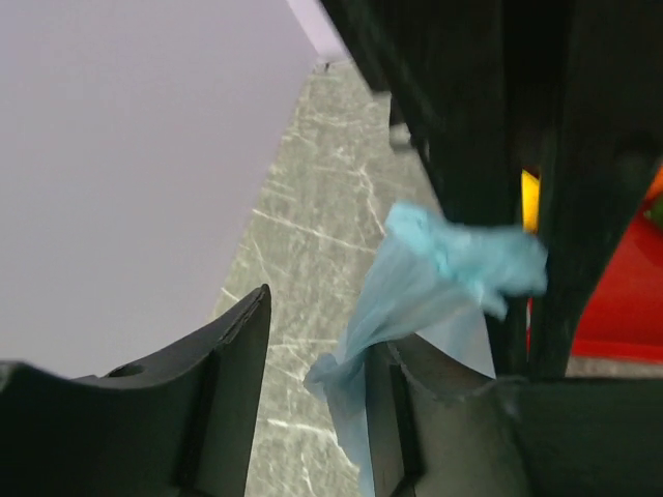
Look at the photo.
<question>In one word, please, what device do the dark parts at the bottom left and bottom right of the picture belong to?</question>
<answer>Gripper</answer>
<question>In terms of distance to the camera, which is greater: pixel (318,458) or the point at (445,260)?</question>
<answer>The more distant is pixel (318,458).</answer>
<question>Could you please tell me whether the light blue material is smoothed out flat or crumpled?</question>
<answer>The light blue material is crumpled.</answer>
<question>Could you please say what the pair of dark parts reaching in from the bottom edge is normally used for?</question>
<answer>They are normally used for picking up and holding things.</answer>
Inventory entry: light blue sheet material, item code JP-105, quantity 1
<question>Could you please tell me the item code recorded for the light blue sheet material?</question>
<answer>Item code JP-105</answer>
